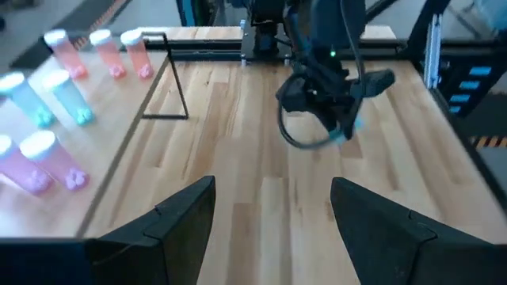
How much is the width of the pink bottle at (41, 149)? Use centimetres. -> around 2.5 cm
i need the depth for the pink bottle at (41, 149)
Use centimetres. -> around 21.1 cm
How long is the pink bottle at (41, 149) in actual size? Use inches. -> around 2.5 in
